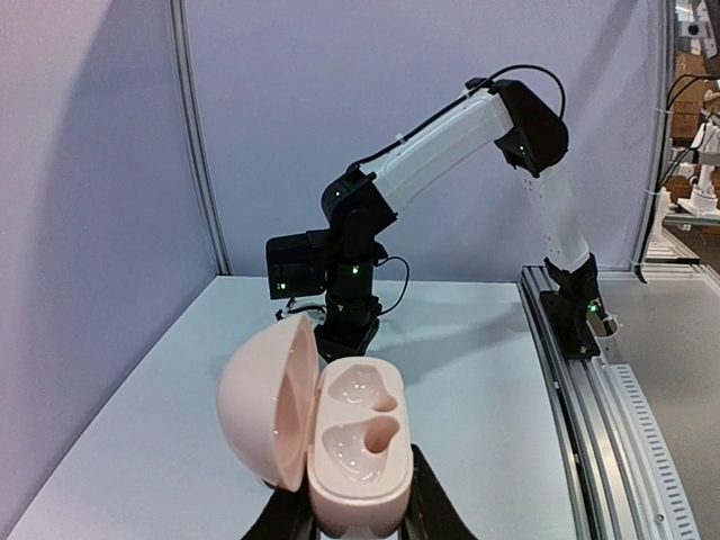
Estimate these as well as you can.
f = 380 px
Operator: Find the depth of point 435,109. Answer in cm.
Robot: I'd say 70.0 centimetres.
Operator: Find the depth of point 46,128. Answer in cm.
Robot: I'd say 41.0 centimetres.
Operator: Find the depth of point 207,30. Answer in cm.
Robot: I'd say 68.9 centimetres.
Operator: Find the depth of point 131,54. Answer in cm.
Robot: I'd say 56.3 centimetres.
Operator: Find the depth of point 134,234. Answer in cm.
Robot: I'd say 63.5 centimetres.
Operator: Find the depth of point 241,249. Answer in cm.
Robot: I'd say 93.4 centimetres.
